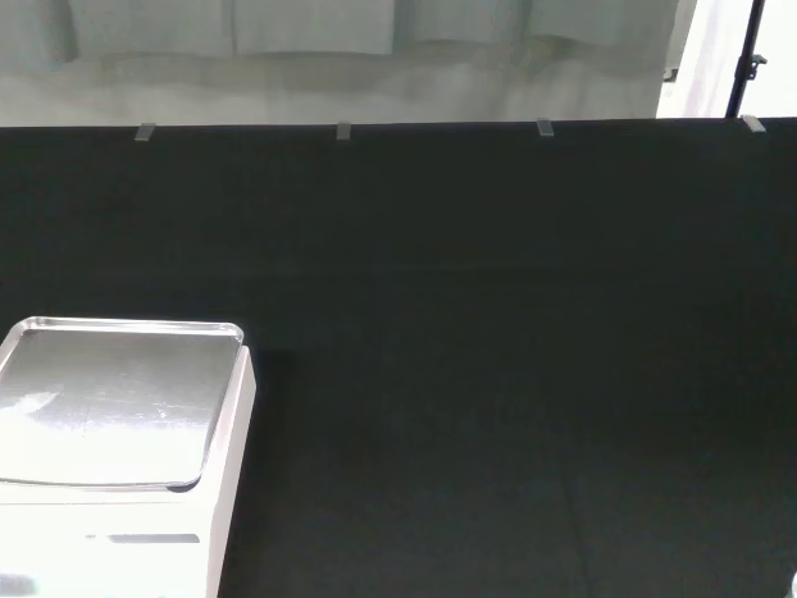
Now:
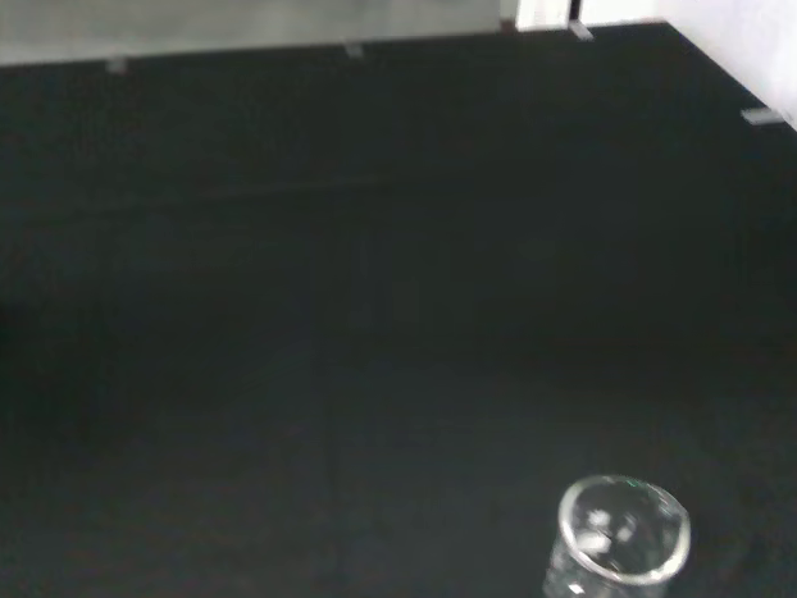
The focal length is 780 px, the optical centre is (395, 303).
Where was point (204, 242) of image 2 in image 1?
[445, 308]
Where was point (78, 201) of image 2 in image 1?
[339, 261]
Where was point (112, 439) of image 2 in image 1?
[398, 471]
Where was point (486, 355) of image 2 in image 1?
[695, 435]
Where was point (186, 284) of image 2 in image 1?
[436, 344]
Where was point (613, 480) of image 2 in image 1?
out of view
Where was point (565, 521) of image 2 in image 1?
[793, 590]
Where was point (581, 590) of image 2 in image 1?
out of view
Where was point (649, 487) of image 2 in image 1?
out of view
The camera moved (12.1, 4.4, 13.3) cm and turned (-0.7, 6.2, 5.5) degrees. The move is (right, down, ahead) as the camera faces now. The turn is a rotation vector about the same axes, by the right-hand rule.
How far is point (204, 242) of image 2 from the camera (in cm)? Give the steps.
Same point in image 1: (445, 308)
Lens distortion: small
Corrected for the turn = (445, 308) rotated by (0.7, -6.2, -5.5) degrees = (360, 298)
Shift in x = 360 - 204 = 156 px
Pixels from centre = 360 - 395 = -35 px
Depth = (focal length * move right - pixels from centre * move ahead) / shift = (780 * 12.1 - (-35) * 13.3) / 156 = (9438 - (-465.5)) / 156 = 9903.5 / 156 = 63.5 cm
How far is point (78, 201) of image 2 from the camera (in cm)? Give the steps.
Same point in image 1: (339, 261)
Lens distortion: small
Corrected for the turn = (339, 261) rotated by (0.7, -6.2, -5.5) degrees = (249, 261)
Shift in x = 249 - 78 = 171 px
Pixels from centre = 249 - 395 = -146 px
Depth = (focal length * move right - pixels from centre * move ahead) / shift = (780 * 12.1 - (-146) * 13.3) / 171 = (9438 - (-1941.8)) / 171 = 11379.8 / 171 = 66.5 cm
